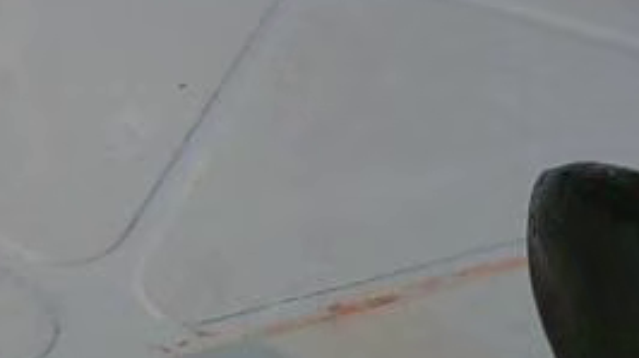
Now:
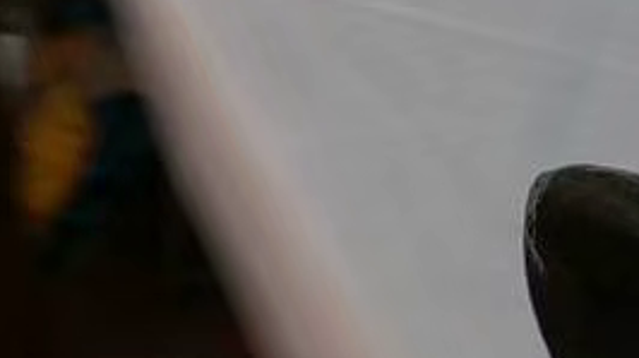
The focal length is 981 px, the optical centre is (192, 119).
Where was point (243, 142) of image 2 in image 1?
out of view
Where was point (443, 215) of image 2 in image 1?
out of view
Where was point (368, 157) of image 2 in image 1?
out of view
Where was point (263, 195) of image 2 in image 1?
out of view
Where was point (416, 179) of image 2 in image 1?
out of view
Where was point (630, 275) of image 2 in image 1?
on the gripper
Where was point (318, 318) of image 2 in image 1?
out of view
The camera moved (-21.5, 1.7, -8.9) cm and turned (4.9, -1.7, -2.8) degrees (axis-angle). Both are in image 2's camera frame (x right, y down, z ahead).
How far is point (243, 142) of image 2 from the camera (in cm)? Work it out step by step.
Match in image 1: out of view, so can't triangulate
Depth ~ 26.9 cm
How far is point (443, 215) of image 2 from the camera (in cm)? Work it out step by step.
Match in image 1: out of view, so can't triangulate
Depth ~ 22.8 cm
